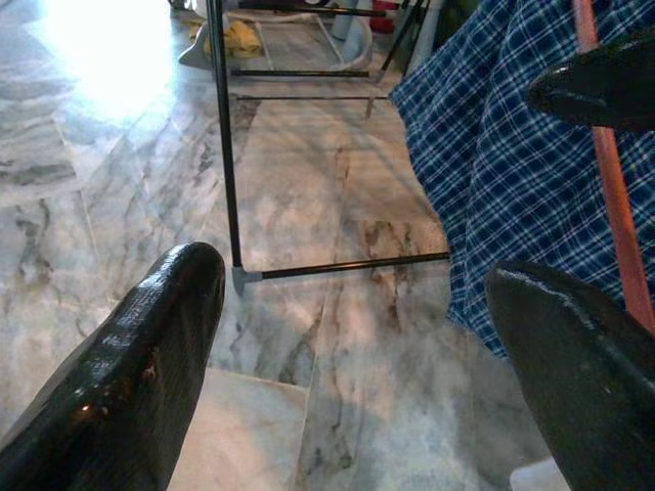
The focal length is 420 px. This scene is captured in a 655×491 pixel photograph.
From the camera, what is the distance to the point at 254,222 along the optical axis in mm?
967

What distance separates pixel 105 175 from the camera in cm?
98.0

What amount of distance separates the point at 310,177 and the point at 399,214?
0.251 meters

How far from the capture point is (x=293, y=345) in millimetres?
802

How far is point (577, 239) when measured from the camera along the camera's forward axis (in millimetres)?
376

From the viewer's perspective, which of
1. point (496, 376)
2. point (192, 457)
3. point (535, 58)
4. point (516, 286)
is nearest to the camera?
point (516, 286)

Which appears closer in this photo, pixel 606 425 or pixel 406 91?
pixel 606 425

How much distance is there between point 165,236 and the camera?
90.3cm

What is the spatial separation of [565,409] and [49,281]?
3.075ft

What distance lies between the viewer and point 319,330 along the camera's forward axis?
0.829 metres

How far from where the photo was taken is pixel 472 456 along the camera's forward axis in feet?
2.387

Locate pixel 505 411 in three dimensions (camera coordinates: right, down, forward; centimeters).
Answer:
(33.2, 31.6, 79.0)

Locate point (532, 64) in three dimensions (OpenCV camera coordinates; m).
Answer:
(0.178, -0.161, 0.365)

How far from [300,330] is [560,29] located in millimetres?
644

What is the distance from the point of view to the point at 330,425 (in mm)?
723

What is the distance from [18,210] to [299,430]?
75.5 centimetres

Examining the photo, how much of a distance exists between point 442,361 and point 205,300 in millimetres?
818

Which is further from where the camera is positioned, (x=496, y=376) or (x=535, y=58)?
(x=496, y=376)

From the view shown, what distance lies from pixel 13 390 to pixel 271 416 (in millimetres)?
423

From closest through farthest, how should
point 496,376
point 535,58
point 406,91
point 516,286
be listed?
point 516,286 < point 535,58 < point 406,91 < point 496,376

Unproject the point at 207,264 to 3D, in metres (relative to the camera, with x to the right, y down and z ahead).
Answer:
(-0.027, 0.004, 0.090)

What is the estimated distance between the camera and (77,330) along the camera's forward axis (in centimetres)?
75.1

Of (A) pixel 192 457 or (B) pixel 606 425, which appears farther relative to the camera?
(A) pixel 192 457
